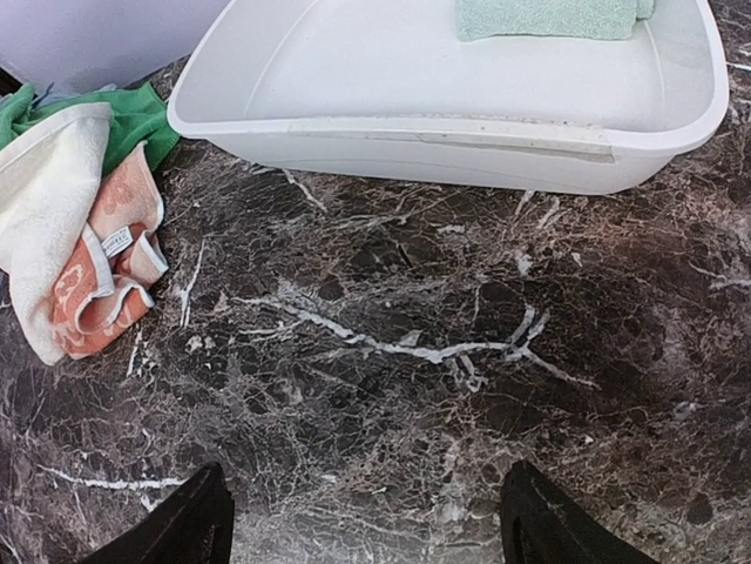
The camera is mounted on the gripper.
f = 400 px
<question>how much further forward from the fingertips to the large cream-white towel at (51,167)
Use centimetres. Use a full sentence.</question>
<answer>The along-axis distance from the fingertips to the large cream-white towel at (51,167) works out to 22.3 centimetres.</answer>
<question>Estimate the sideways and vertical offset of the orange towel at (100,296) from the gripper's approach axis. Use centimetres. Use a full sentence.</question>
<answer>In gripper coordinates, pointing the fingers straight at the orange towel at (100,296) calls for a shift of 20.9 centimetres to the left and 3.9 centimetres down.</answer>
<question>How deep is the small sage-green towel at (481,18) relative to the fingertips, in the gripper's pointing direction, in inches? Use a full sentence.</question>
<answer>For the fingertips to be even with the small sage-green towel at (481,18), the arm must advance 9.7 inches.</answer>
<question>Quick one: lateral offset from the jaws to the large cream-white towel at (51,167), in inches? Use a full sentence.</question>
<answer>The lateral move that lines the hand up with the large cream-white towel at (51,167) is 10.9 inches to the left.</answer>
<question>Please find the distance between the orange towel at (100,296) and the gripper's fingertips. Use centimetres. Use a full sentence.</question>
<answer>From the fingertips, the distance to the orange towel at (100,296) comes to 27.6 centimetres.</answer>
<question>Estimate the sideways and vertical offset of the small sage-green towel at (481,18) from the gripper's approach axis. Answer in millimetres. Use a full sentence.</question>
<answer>The sideways and vertical offset from the gripper's axis to the small sage-green towel at (481,18) is 86 millimetres to the right and 158 millimetres up.</answer>
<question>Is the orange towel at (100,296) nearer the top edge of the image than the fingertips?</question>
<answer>Yes.</answer>
